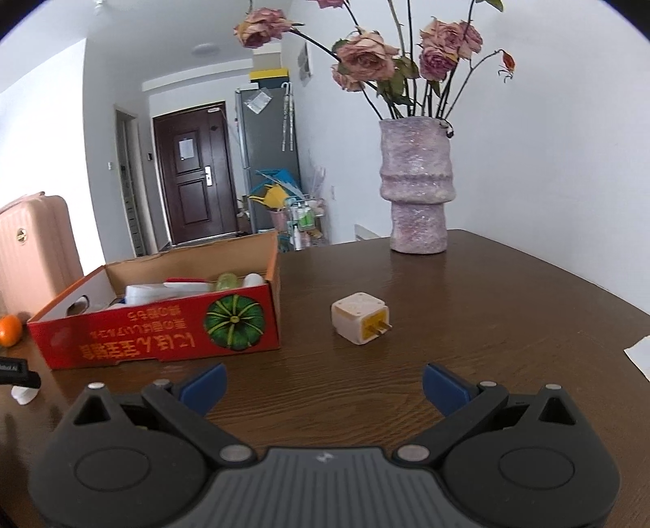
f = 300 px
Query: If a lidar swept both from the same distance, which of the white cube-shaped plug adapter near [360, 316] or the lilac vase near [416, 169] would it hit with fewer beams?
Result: the white cube-shaped plug adapter
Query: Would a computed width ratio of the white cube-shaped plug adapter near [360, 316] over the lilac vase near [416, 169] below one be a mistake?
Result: no
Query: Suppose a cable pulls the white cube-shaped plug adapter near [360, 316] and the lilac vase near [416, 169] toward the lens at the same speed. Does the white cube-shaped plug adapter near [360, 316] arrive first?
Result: yes
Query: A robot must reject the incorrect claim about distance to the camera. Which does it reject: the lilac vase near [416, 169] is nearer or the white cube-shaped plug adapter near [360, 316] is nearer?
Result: the lilac vase is nearer
